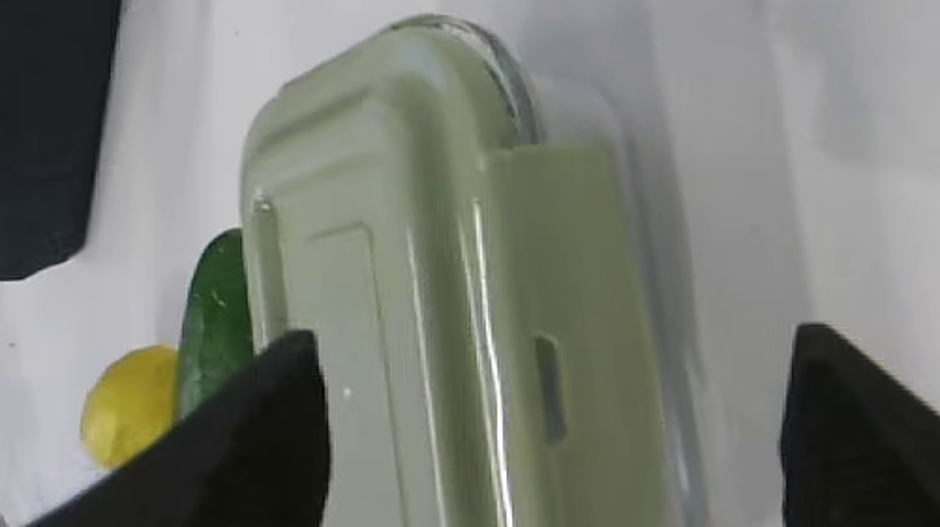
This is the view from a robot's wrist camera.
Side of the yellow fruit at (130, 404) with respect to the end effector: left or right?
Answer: In this image, the yellow fruit at (130, 404) sits on the gripper's left.
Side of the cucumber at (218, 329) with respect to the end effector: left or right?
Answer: In this image, the cucumber at (218, 329) sits on the gripper's left.
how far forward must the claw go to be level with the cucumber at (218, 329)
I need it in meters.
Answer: In the pointing direction, the distance still to close between the jaws and the cucumber at (218, 329) is 0.176 m.
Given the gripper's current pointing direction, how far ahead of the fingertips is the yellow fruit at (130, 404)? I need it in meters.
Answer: The forward distance from the fingertips along the gripper's pointing direction to the yellow fruit at (130, 404) is 0.229 m.
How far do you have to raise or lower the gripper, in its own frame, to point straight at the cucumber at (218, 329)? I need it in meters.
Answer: The up/down move of the end effector in its own frame that lines it up with the cucumber at (218, 329) is 0.101 m down.
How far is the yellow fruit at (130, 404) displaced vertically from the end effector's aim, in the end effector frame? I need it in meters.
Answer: The up/down move of the end effector in its own frame that lines it up with the yellow fruit at (130, 404) is 0.172 m down.
